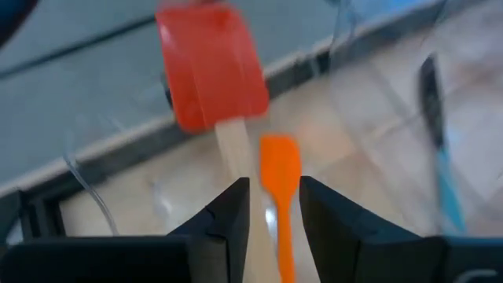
- Relative to the TCP, is the orange spatula at (279, 168) off to the right? Answer yes or no.
- Yes
- Quick one: in the hand's frame, is the red spatula at (208, 66) up or down from the tool line, and how far?
- Up 4.7 centimetres
- What's the along-axis gap between the gripper tips and the red spatula at (208, 66)?
- Approx. 7.0 centimetres
- what sideways move puts the gripper in line with the red spatula at (208, 66)?
- Left 3.8 centimetres
- Tell me whether the jaws would still fall short of the orange spatula at (279, 168) once pushed 5 centimetres along their axis. Answer yes or no.
- Yes
